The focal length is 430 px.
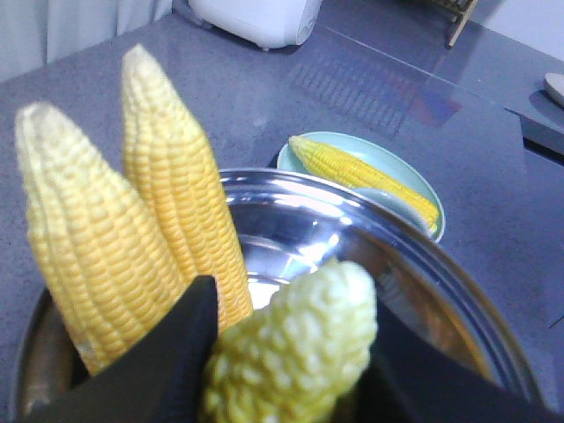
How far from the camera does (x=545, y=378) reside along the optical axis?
39.7 cm

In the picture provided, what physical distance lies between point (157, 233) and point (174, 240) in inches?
1.13

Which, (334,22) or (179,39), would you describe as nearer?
(179,39)

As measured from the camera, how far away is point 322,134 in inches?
21.29

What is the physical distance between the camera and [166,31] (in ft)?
2.212

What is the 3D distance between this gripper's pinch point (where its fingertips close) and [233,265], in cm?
10.8

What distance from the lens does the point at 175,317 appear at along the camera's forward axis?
94 millimetres

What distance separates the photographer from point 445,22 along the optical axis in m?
1.164

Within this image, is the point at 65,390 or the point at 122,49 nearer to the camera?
the point at 65,390

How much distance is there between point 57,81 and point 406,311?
45.0cm

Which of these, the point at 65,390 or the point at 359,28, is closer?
the point at 65,390

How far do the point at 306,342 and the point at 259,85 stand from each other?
592 mm

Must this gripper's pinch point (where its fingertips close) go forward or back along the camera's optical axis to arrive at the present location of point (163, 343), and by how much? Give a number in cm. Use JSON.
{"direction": "back", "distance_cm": 3.6}

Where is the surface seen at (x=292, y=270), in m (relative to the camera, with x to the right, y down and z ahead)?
(0.015, 0.053, 0.302)

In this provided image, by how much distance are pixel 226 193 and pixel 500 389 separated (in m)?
0.215

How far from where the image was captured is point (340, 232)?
0.290 meters

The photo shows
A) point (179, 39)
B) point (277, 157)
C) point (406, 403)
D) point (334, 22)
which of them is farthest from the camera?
point (334, 22)

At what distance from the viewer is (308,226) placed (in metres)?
0.292

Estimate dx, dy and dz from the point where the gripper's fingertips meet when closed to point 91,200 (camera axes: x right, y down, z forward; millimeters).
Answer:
(-61, -28, 27)

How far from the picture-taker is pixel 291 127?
58.3 cm

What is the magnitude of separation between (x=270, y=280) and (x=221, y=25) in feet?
1.696

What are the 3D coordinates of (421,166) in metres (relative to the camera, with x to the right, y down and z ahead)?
(0.209, -0.038, 0.607)

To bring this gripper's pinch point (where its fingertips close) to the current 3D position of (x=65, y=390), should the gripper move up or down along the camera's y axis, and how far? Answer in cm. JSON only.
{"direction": "down", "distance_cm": 4.4}

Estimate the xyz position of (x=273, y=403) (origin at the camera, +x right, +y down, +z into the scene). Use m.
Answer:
(0.000, 0.038, 0.079)

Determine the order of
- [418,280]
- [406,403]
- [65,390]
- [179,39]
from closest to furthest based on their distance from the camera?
[406,403] → [65,390] → [418,280] → [179,39]

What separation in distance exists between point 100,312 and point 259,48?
63.5 cm

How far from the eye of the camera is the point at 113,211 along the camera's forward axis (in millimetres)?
153
